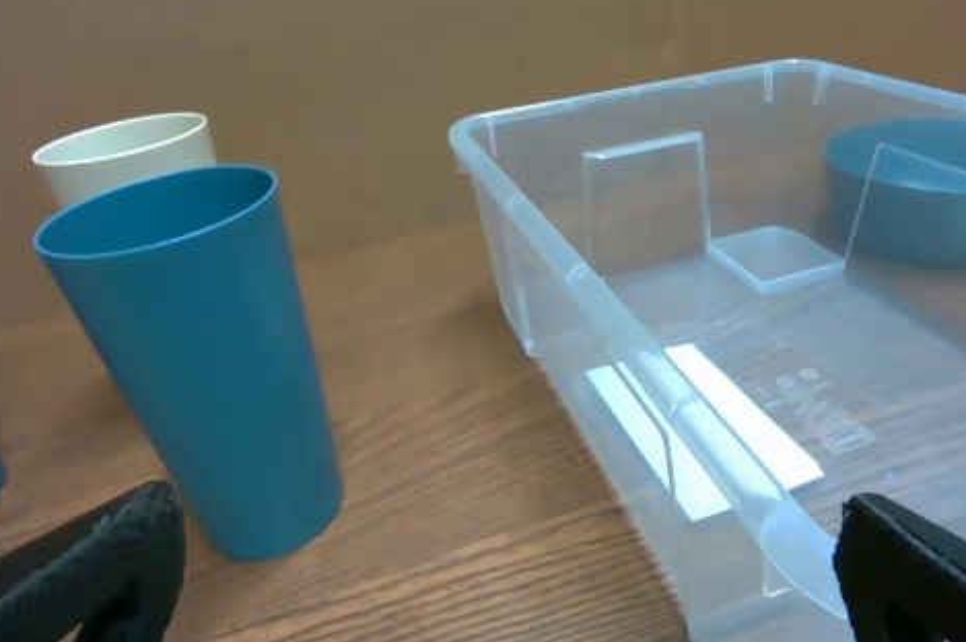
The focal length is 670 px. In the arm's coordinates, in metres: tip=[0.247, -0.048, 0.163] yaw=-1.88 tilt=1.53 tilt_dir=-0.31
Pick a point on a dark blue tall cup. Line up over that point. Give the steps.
Dark blue tall cup: pixel (167, 256)
Where the gripper would land: below the picture
Error right in the picture ≈ -0.121 m
Error up in the picture ≈ 0.138 m
Picture right, in the arm's axes = (cos(yaw), sin(yaw)) = (cos(-1.88), sin(-1.88)) = (-0.304, -0.953)
Picture up, in the arm's axes = (-sin(yaw), cos(yaw)) = (0.953, -0.304)
Move = error right × picture right + error up × picture up = -0.121 × (-0.304, -0.953) + 0.138 × (0.953, -0.304) = (0.168, 0.073) m
Target = tip + move = (0.247, -0.048) + (0.168, 0.073) = (0.415, 0.025) m
Distance to move = √(0.168² + 0.073²) = 0.183 m
Lined up to begin with (within 0.02 m)? 0.183 ≥ 0.02, so no
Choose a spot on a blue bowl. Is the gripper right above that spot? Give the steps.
Blue bowl: pixel (958, 204)
Where the gripper would land: below the picture
Error right in the picture ≈ 0.237 m
Error up in the picture ≈ 0.272 m
Picture right, in the arm's axes = (cos(yaw), sin(yaw)) = (cos(-1.88), sin(-1.88)) = (-0.304, -0.953)
Picture up, in the arm's axes = (-sin(yaw), cos(yaw)) = (0.953, -0.304)
Move = error right × picture right + error up × picture up = 0.237 × (-0.304, -0.953) + 0.272 × (0.953, -0.304) = (0.187, -0.309) m
Target = tip + move = (0.247, -0.048) + (0.187, -0.309) = (0.434, -0.357) m
Distance to move = √(0.187² + (-0.309)²) = 0.361 m
Lined up (within 0.02 m)? 0.361 ≥ 0.02, so no
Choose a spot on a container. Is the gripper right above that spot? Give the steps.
Container: pixel (789, 371)
Where the gripper would land: below the picture
Error right in the picture ≈ 0.144 m
Error up in the picture ≈ 0.246 m
Picture right, in the arm's axes = (cos(yaw), sin(yaw)) = (cos(-1.88), sin(-1.88)) = (-0.304, -0.953)
Picture up, in the arm's axes = (-sin(yaw), cos(yaw)) = (0.953, -0.304)
Move = error right × picture right + error up × picture up = 0.144 × (-0.304, -0.953) + 0.246 × (0.953, -0.304) = (0.191, -0.212) m
Target = tip + move = (0.247, -0.048) + (0.191, -0.212) = (0.438, -0.260) m
Distance to move = √(0.191² + (-0.212)²) = 0.285 m
Lined up (within 0.02 m)? 0.285 ≥ 0.02, so no
